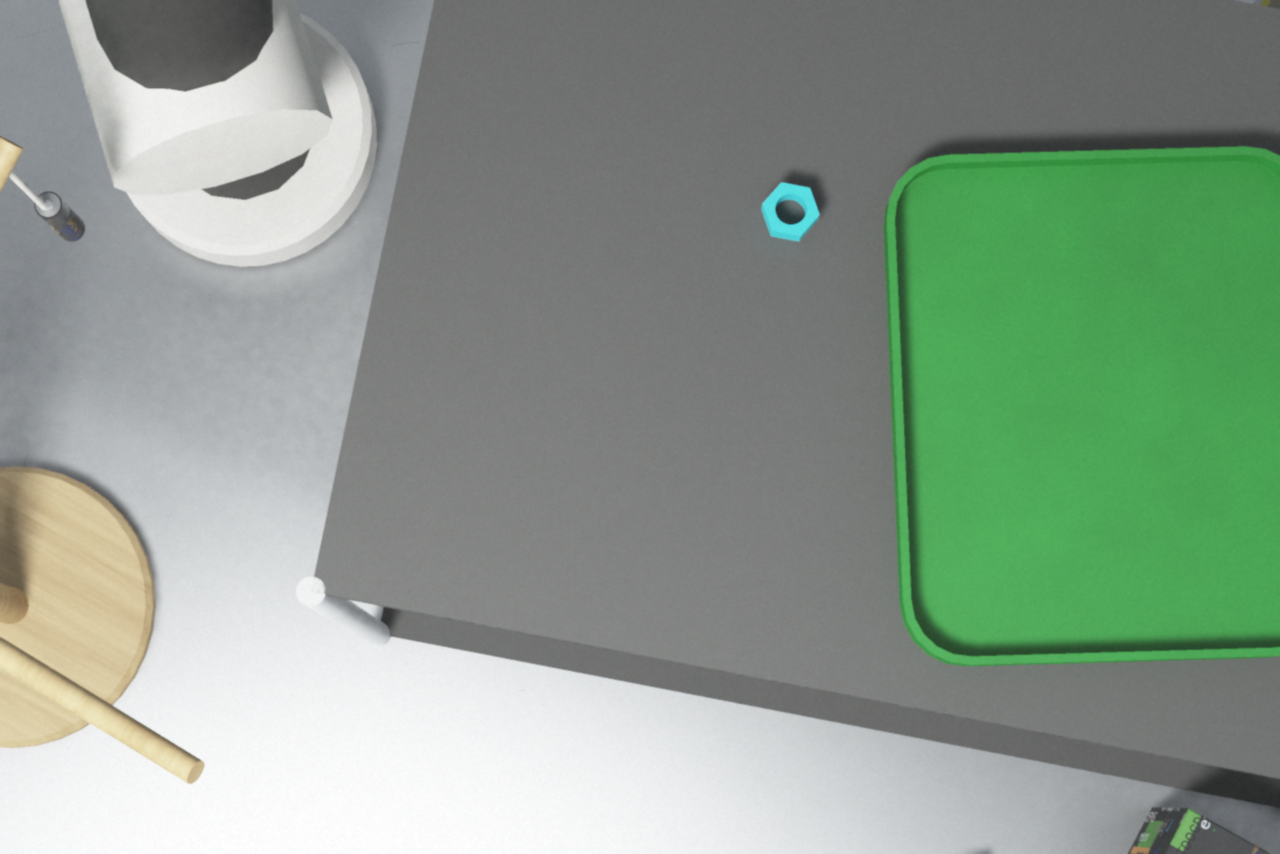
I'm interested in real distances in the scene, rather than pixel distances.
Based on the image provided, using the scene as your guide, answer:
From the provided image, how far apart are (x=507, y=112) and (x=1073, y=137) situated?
0.725 feet

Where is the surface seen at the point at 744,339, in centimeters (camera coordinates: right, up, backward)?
(4.0, 3.4, -102.6)

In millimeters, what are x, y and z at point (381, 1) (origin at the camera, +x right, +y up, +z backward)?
(-129, 213, -1332)

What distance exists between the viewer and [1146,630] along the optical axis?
100.8cm

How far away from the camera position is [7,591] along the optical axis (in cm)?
123.7

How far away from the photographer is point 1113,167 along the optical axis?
3.388 ft

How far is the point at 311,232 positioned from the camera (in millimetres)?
1284

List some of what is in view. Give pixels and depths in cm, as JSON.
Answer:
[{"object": "nut", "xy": [795, 195], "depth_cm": 102.5}]

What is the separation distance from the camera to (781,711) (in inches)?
50.33

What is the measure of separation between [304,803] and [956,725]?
0.315 m

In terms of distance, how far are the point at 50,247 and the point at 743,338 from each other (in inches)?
17.42

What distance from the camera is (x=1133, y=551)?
3.321 ft

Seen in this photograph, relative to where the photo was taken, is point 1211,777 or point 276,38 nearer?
point 276,38

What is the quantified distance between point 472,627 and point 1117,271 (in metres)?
0.399

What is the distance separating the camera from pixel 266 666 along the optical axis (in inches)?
50.65

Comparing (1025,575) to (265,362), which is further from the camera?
(265,362)

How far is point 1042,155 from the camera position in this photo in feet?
3.355
